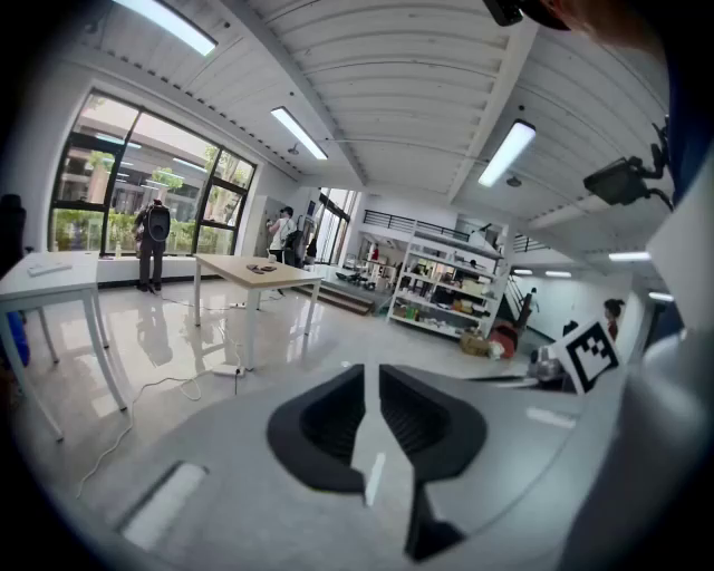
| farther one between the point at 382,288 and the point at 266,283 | the point at 382,288 |
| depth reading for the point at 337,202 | 4.88 m |
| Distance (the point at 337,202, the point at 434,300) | 4.03 m |
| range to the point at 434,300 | 2.94 m |
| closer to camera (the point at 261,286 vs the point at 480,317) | the point at 261,286 |
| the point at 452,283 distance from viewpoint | 2.73 m |
